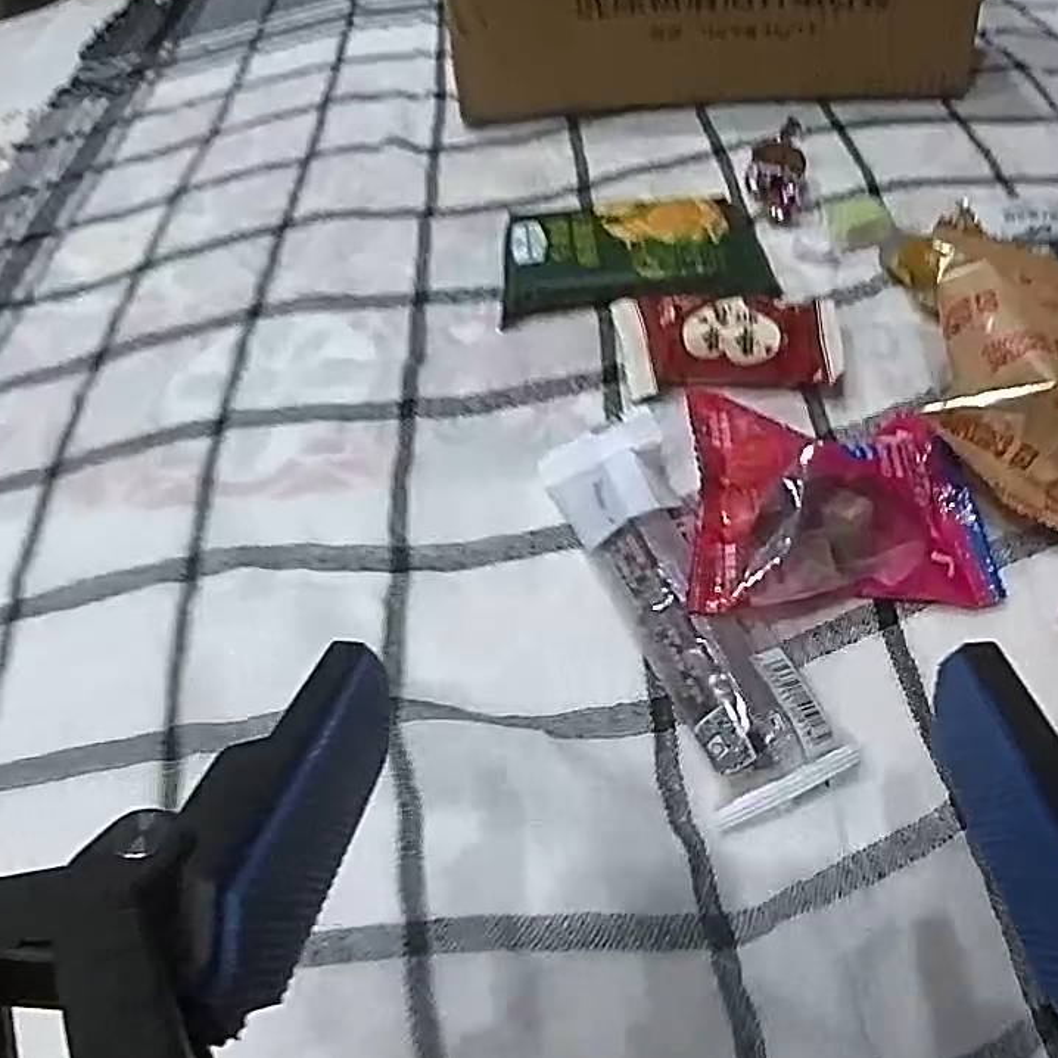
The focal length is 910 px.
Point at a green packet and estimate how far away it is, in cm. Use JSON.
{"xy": [562, 258], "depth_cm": 28.9}
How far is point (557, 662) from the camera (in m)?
0.202
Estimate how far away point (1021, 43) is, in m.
0.449
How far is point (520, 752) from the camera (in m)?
0.182
